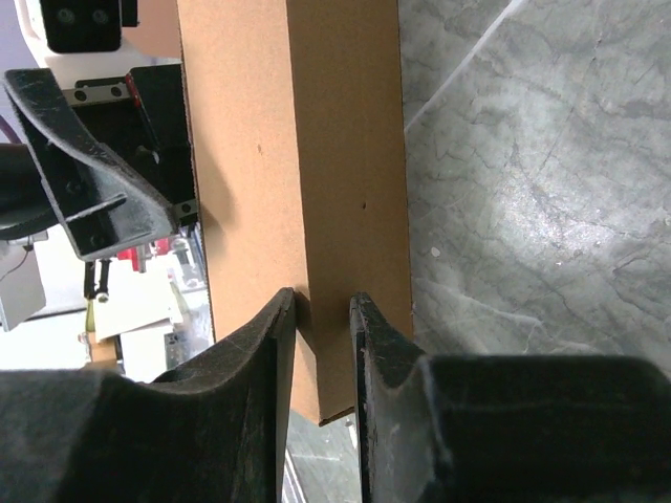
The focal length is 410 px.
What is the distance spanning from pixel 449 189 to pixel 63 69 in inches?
9.29

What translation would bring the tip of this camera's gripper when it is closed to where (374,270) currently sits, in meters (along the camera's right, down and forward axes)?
(0.015, -0.008, 0.005)

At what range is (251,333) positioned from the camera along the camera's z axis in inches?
3.99

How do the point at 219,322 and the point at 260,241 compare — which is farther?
the point at 219,322

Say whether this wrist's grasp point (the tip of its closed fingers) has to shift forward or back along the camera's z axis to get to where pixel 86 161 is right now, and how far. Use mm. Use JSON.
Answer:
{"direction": "forward", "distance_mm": 34}

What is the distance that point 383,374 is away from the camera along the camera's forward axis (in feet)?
0.238

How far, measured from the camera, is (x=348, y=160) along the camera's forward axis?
0.144 m

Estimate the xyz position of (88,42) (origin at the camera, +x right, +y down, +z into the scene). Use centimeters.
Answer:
(-15.0, -12.1, 24.0)

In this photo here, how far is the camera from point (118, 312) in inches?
76.89

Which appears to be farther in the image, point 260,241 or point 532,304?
point 260,241

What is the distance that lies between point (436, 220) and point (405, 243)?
1.8 cm

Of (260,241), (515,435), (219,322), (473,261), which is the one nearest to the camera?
(515,435)

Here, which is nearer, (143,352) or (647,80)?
(647,80)

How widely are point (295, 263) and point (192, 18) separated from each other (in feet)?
0.409

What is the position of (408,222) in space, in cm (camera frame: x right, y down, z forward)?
(2.6, -1.0, 16.7)

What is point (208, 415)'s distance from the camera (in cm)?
5.2

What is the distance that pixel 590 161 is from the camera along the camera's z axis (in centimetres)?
10.2

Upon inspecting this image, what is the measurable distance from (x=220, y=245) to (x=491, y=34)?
0.138 metres

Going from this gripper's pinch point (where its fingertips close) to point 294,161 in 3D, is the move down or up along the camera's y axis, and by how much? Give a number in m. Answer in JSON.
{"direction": "up", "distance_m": 0.045}

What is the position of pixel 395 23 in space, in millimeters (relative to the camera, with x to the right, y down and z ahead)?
(20, -85, 155)

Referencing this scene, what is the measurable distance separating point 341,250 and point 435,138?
0.173ft

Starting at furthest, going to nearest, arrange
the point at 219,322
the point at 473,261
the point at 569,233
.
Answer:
the point at 219,322, the point at 473,261, the point at 569,233

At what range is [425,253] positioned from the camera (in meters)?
0.161

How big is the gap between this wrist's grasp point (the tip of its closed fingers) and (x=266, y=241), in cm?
3.3

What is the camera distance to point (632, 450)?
0.096 feet

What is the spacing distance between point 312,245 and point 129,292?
2.122 meters

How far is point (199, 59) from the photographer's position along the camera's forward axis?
18.1 cm
